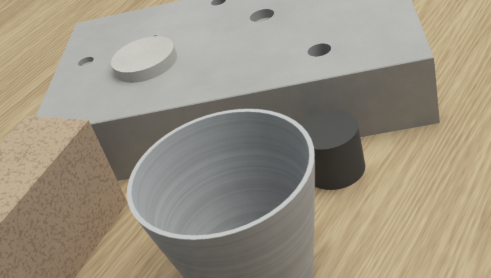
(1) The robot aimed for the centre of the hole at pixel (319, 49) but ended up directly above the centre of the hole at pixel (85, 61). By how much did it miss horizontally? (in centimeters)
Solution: 15.0 cm
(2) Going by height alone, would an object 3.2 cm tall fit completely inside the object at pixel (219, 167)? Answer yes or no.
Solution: Yes
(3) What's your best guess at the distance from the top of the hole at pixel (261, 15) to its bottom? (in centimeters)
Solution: 0.6 cm
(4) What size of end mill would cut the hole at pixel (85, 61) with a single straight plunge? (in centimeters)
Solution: 1.0 cm
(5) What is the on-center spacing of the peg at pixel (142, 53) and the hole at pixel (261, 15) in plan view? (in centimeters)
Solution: 7.6 cm
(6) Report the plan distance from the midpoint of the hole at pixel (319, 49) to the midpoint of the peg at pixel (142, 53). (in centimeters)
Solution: 10.4 cm
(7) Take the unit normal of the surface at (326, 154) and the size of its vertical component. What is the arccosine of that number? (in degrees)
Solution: 90°
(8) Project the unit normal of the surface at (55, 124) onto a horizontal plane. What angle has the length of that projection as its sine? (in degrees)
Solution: 0°
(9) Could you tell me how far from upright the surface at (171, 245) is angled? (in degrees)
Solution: 9°
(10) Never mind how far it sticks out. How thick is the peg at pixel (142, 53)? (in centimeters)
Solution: 3.8 cm
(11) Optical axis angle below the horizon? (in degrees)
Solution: 36°
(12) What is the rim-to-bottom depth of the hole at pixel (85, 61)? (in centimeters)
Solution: 0.4 cm
